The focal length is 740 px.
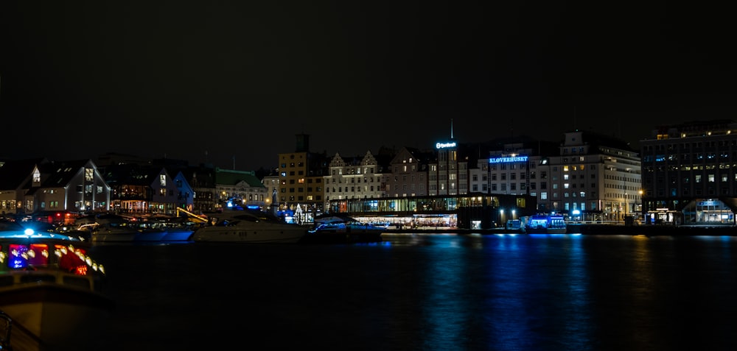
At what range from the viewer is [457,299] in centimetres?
3425

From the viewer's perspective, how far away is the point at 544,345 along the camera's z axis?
74.5 ft

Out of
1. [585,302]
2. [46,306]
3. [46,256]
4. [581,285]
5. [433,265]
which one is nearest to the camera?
[46,306]

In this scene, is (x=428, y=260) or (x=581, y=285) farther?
(x=428, y=260)

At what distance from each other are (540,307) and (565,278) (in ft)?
47.0

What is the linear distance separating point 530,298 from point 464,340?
11.9m

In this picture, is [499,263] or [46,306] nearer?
[46,306]

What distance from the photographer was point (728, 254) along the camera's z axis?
6950 centimetres

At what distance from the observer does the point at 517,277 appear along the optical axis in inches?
1804

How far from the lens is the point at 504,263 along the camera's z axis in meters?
57.9

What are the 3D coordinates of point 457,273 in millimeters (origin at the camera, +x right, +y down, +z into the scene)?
(5798, 6399, 48562)

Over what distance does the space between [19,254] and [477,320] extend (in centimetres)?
1589

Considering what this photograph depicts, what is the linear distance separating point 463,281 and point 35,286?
93.7 feet

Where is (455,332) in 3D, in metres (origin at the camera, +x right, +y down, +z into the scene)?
(2.95, 5.30, 25.12)

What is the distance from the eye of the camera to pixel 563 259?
62.8 metres

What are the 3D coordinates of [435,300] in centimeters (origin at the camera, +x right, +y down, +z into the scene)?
(307, 571, 3391)

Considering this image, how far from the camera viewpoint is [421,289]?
1519 inches

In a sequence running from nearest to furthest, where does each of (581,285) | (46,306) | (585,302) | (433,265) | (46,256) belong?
(46,306) → (46,256) → (585,302) → (581,285) → (433,265)

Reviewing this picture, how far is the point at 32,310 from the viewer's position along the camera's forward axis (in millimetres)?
18328

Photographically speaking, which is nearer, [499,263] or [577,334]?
[577,334]

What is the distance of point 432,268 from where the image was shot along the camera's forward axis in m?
52.8

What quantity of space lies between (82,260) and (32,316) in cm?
570

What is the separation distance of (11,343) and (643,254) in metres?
64.3
